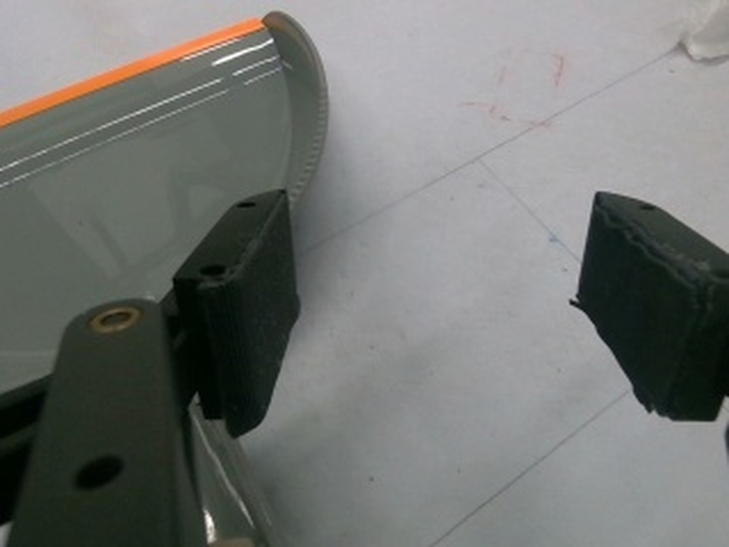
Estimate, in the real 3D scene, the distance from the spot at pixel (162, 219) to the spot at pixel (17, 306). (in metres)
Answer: 0.051 m
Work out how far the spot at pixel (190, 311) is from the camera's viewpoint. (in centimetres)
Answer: 8.0 cm
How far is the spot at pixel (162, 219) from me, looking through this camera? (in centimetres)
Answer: 17.8 cm
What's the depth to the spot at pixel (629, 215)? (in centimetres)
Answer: 9.1 cm
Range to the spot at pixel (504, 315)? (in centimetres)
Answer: 14.7 cm
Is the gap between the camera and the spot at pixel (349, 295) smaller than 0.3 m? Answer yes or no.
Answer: yes
